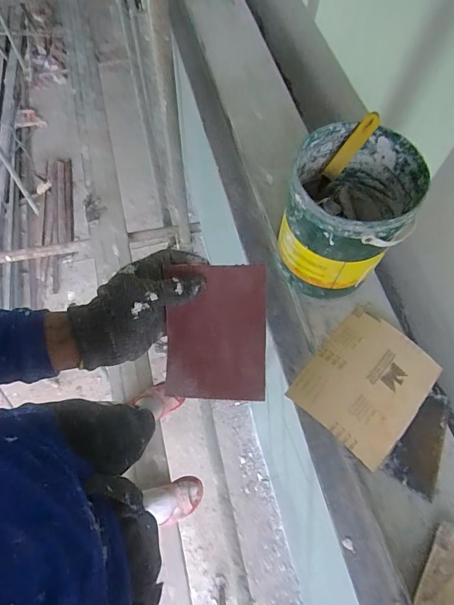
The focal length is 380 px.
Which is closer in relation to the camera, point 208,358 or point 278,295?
point 208,358

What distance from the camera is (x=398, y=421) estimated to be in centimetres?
55.4

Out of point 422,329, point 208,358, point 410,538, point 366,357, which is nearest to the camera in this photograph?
point 208,358

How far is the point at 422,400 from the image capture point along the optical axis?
56.9cm

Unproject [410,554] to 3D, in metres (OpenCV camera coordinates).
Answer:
(0.234, 0.321, 0.485)

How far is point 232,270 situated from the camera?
40.3 cm

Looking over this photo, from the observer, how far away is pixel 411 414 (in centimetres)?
56.0

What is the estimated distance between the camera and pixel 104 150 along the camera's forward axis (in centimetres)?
190.3

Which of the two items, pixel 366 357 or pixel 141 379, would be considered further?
pixel 141 379

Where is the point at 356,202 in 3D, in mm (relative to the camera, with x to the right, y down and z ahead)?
(215, -167, 633)

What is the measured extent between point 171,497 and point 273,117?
1084 mm

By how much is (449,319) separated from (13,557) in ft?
2.531

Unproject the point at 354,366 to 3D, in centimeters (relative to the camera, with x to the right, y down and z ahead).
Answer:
(19.4, 9.8, 58.0)

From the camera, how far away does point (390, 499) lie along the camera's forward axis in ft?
1.692

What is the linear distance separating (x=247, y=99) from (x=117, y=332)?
2.308 ft

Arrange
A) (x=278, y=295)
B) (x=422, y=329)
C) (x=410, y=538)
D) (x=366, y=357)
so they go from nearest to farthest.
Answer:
1. (x=410, y=538)
2. (x=366, y=357)
3. (x=422, y=329)
4. (x=278, y=295)

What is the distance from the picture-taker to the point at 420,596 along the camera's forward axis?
0.451 m

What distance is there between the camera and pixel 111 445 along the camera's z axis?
1.990ft

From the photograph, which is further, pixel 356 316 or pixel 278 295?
pixel 278 295

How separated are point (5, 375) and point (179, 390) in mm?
168

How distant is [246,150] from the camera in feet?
2.625

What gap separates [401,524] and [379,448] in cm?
9.4
